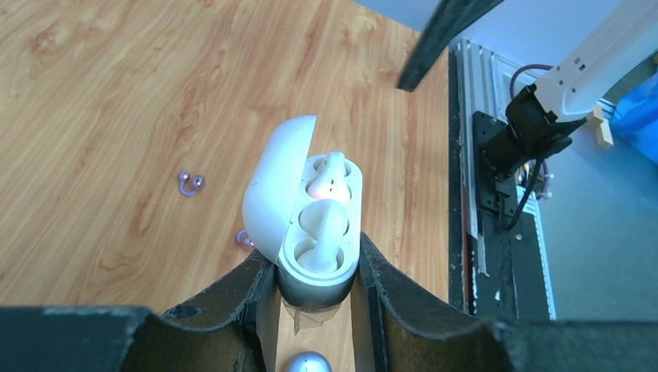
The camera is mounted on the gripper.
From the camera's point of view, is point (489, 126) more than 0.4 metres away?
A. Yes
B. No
A
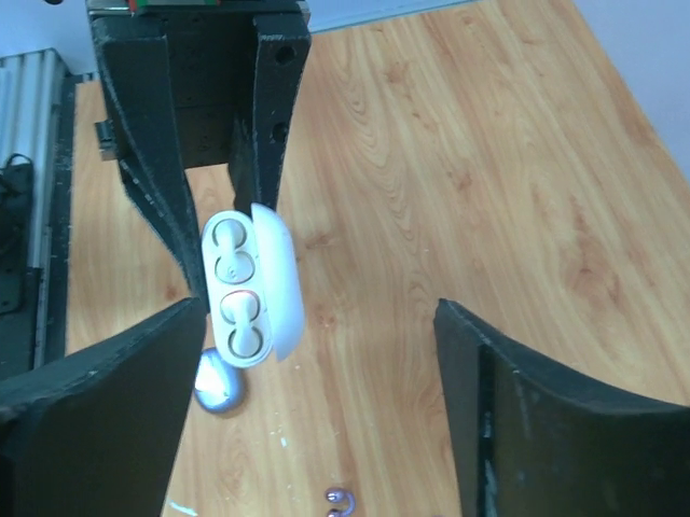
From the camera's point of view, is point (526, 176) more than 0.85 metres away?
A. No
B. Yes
A
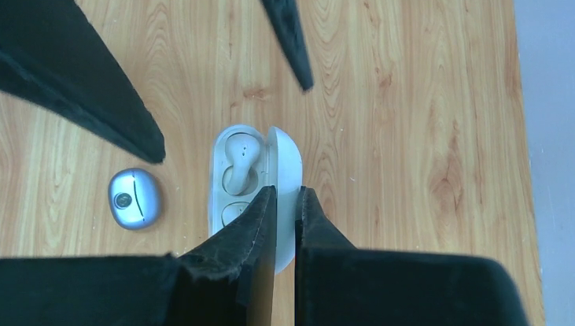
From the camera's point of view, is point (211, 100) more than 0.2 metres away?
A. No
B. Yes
B
